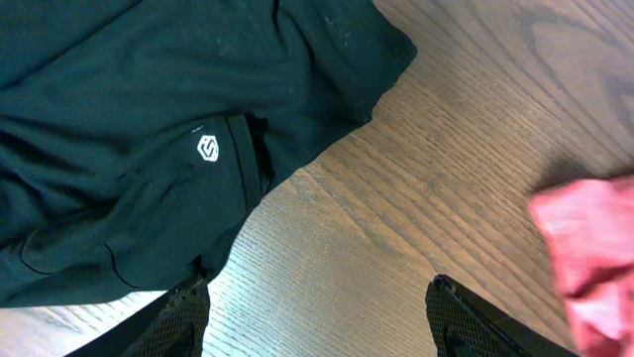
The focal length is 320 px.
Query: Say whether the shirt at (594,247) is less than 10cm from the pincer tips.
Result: no
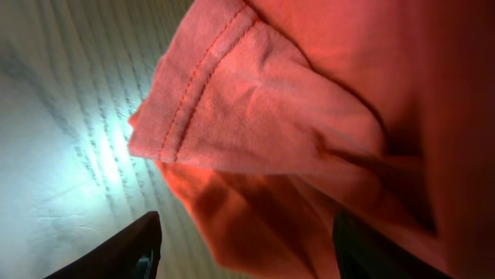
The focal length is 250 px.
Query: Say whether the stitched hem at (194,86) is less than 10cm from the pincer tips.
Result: yes
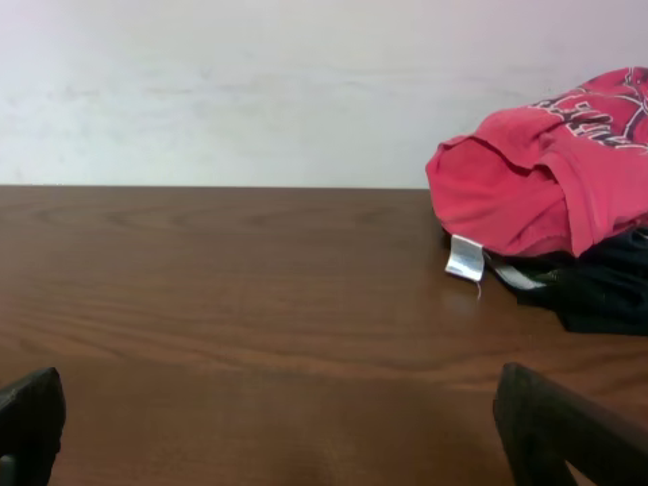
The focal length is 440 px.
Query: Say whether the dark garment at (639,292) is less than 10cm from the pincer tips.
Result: no
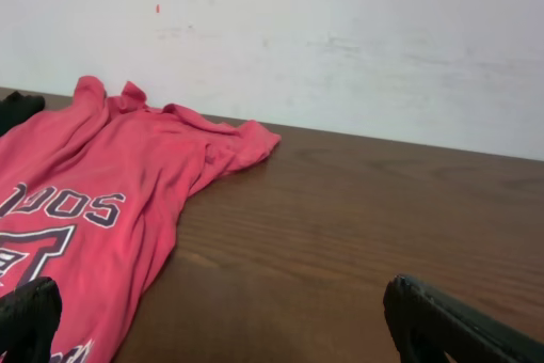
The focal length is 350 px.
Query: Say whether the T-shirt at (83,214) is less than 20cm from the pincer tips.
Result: no
